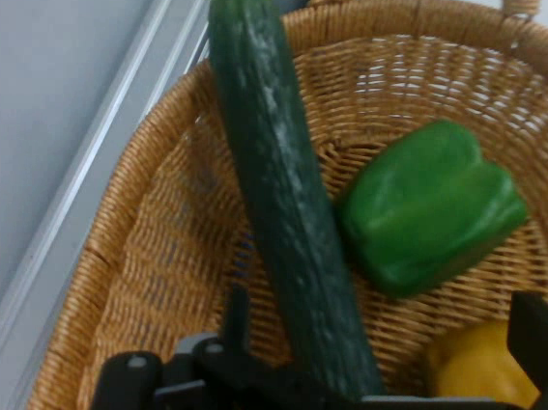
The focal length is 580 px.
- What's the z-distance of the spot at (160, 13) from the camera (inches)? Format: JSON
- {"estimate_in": 18.6}
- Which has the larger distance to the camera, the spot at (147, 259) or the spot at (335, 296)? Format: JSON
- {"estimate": "spot at (147, 259)"}
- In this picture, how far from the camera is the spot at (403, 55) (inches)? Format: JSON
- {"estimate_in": 12.4}
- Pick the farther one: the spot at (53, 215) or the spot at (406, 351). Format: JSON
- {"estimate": "spot at (53, 215)"}
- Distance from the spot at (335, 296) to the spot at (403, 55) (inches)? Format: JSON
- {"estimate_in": 5.7}
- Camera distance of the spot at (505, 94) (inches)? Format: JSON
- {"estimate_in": 12.0}
